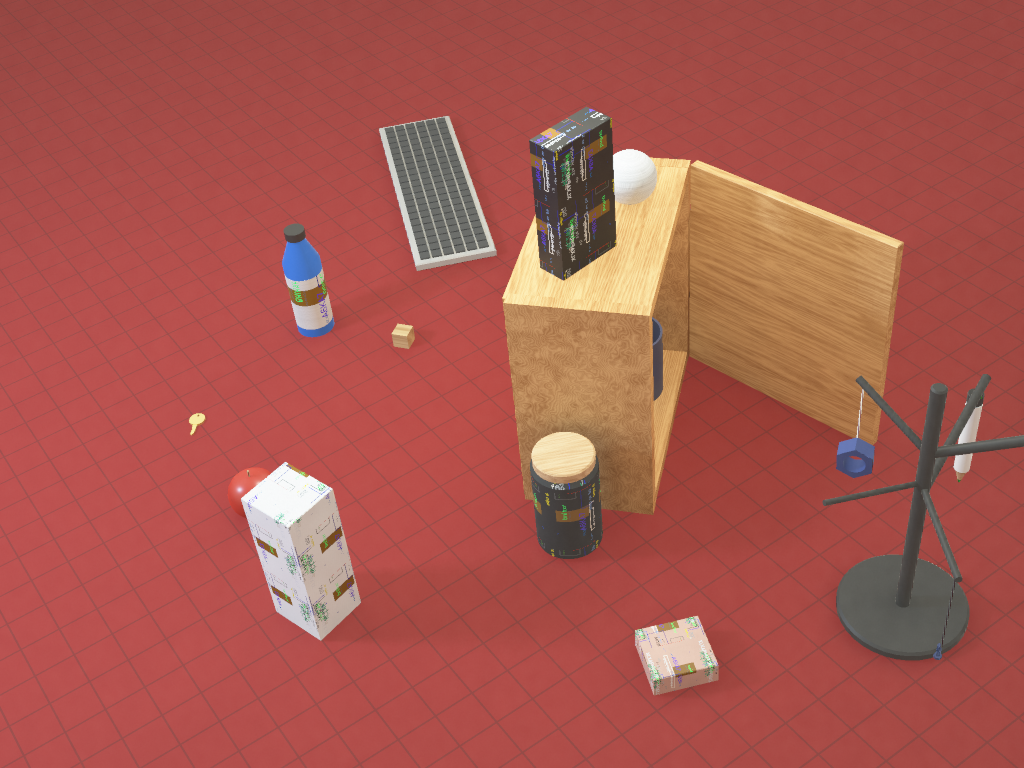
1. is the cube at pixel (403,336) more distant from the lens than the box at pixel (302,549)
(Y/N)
Y.
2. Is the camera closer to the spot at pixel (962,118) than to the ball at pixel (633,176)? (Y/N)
N.
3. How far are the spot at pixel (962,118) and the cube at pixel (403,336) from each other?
3.5 feet.
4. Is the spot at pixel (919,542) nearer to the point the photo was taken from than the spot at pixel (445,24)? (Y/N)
Y.
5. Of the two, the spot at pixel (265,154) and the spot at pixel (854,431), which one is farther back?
The spot at pixel (265,154).
